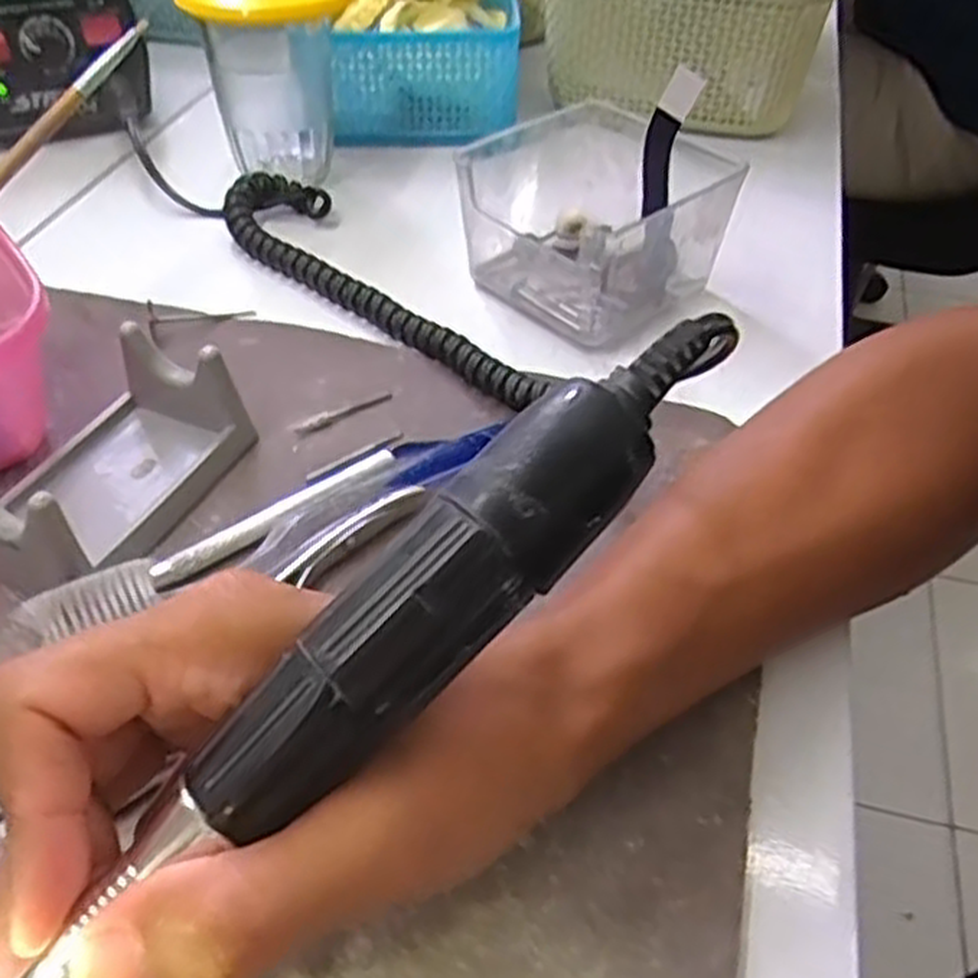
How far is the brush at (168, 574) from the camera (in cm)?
31.3
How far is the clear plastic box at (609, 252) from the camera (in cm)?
43.4
